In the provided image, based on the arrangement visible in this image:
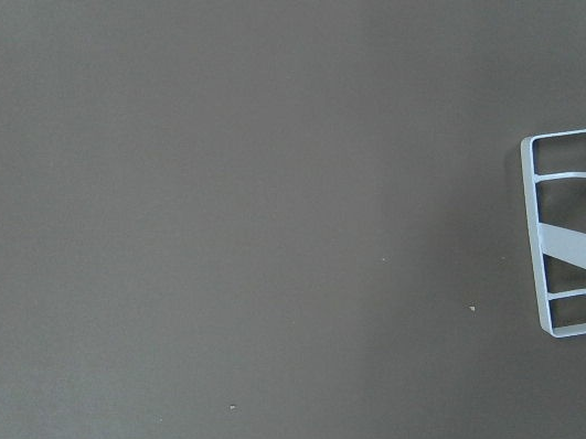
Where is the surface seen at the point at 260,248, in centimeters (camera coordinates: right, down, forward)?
(-2.2, 2.0, 34.8)

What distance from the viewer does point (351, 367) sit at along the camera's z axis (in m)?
0.355

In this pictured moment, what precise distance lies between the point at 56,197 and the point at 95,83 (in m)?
0.082

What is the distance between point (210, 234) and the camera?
0.347 meters

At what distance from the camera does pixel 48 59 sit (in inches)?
13.27

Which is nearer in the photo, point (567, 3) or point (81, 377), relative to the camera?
point (567, 3)

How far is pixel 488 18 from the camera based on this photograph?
0.330 meters

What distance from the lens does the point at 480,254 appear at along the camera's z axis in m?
0.345

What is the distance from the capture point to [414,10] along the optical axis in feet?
1.084

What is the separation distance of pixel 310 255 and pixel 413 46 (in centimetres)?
15.2

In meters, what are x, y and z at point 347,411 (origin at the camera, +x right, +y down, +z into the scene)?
(0.037, 0.134, 0.358)

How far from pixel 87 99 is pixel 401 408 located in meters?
0.299

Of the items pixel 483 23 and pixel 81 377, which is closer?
pixel 483 23

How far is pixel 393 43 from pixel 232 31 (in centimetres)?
10.5

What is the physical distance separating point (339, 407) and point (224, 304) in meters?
0.107

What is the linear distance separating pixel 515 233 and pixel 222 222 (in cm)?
19.6

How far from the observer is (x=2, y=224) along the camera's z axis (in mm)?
349

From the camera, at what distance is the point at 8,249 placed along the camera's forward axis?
13.78 inches

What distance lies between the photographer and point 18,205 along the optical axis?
0.347 metres

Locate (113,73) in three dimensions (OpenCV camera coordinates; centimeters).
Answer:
(-11.9, -9.7, 33.7)

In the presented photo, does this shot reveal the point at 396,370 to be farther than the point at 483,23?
Yes
